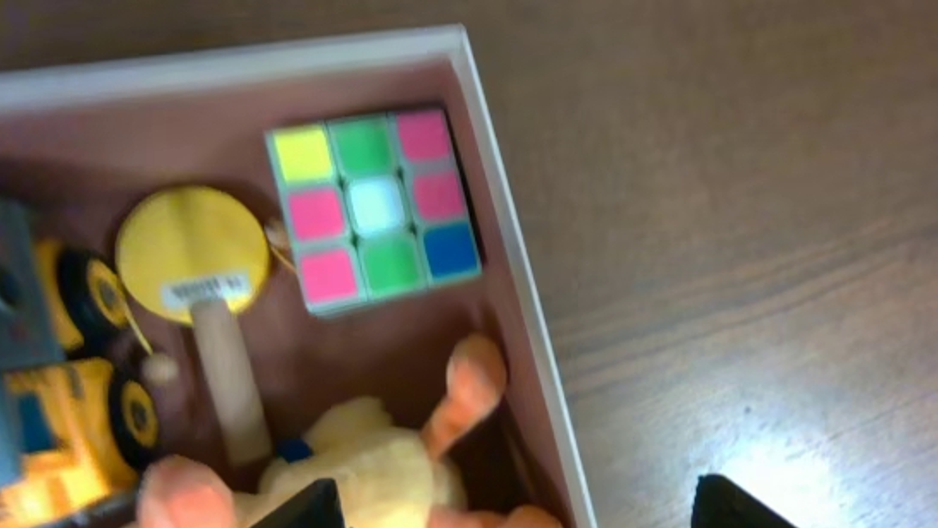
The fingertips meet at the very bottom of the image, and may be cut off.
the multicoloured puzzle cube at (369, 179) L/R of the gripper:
left
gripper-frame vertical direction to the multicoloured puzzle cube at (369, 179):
up
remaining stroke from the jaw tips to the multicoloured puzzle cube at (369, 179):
10.4cm
